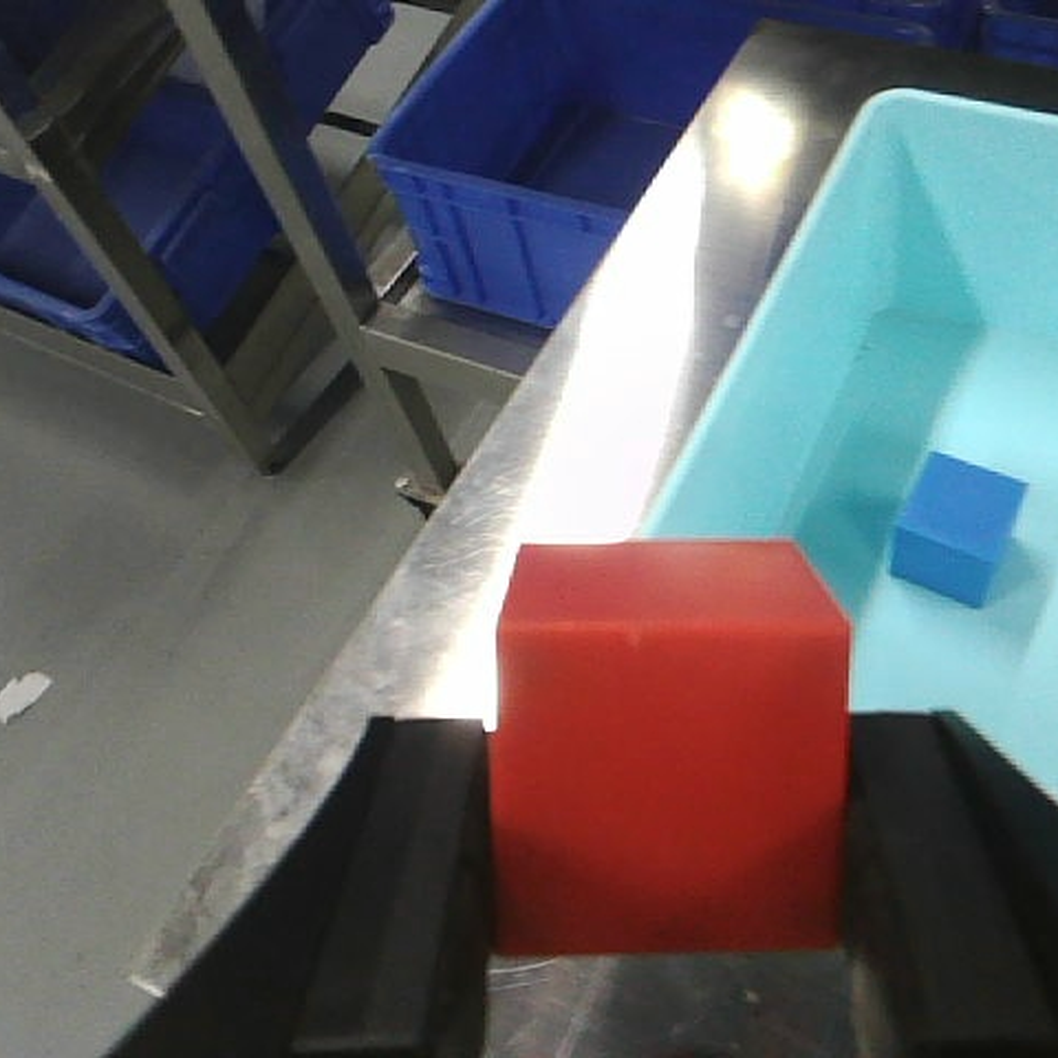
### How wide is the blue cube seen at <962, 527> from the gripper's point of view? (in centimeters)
I'd estimate 3.5 centimeters.

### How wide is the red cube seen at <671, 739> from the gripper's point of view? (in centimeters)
I'd estimate 3.4 centimeters.

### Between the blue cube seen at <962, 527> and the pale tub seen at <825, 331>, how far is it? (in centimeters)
That's roughly 9.0 centimeters.

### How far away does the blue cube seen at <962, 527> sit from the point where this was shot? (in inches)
Its depth is about 14.1 inches.

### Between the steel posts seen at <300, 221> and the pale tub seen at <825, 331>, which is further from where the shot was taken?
The steel posts, by depth.

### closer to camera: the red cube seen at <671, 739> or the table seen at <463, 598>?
The red cube is closer.

